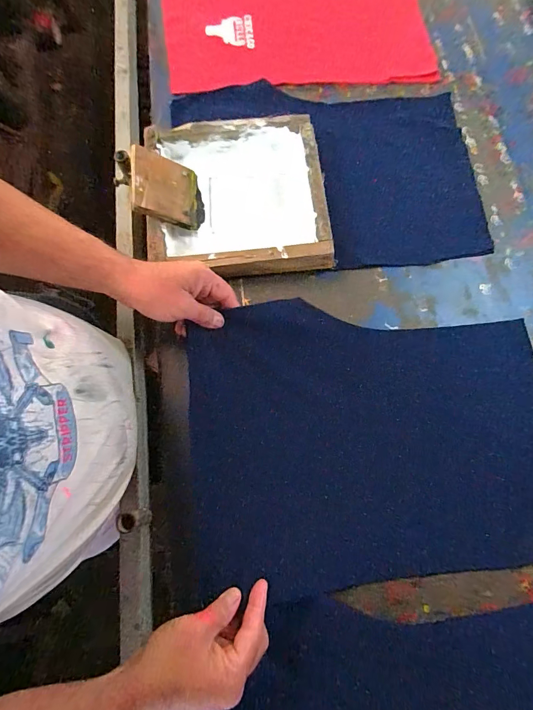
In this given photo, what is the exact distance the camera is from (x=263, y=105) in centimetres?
62.8

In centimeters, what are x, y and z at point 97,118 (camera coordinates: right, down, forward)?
(-87.3, -122.2, 188.7)

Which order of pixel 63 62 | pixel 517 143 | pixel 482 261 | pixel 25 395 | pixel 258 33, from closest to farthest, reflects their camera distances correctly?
pixel 25 395 → pixel 482 261 → pixel 517 143 → pixel 258 33 → pixel 63 62

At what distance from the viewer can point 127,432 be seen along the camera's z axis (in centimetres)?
41.1

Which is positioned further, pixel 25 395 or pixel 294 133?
pixel 294 133

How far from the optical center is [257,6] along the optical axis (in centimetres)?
71.2

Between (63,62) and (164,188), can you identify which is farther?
(63,62)

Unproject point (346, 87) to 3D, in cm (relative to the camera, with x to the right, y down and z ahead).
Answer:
(14.1, -47.2, 64.6)

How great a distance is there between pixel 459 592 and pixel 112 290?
0.548 meters

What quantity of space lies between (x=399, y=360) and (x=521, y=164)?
42.0cm

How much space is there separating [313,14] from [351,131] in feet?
0.939

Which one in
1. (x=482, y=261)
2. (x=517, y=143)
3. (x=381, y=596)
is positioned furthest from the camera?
(x=517, y=143)

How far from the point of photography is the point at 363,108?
24.81 inches

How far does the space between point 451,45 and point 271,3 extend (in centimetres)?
35.3

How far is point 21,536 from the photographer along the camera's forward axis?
27.8 cm

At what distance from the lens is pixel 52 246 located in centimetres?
39.5

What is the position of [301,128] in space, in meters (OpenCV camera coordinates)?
(0.053, -0.345, 0.558)

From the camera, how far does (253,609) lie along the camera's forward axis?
37.7cm

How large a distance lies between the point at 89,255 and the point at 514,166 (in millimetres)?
677

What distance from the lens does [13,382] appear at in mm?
297

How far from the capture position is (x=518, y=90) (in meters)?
0.661

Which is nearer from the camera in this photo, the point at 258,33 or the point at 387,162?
the point at 387,162

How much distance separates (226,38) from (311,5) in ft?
0.622
